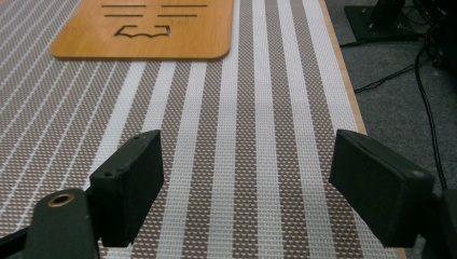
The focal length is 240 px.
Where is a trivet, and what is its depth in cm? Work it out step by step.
Position in the image: (146, 29)
Opposite edges: (63, 29), (230, 29)
Apparent size = 230 − 63 = 167 px
True size ≈ 13.9 cm
Distance from the camera = focal length × true size / apparent size = 240 × 13.9 / 167 = 20.0 cm
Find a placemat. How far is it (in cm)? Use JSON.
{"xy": [243, 108], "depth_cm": 14.7}
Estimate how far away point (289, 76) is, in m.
0.161
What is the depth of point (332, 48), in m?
0.176
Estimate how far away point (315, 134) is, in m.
0.135
